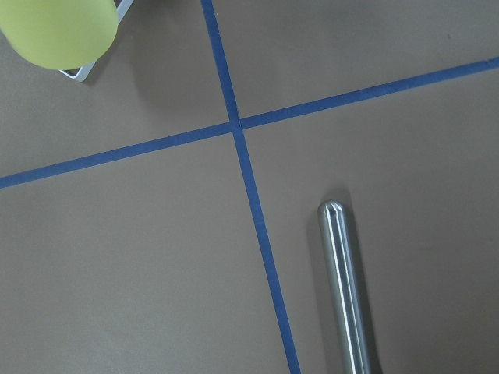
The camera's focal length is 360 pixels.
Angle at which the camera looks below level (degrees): 86
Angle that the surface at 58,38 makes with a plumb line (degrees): 15
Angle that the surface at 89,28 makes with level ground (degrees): 82
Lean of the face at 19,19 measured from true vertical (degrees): 19
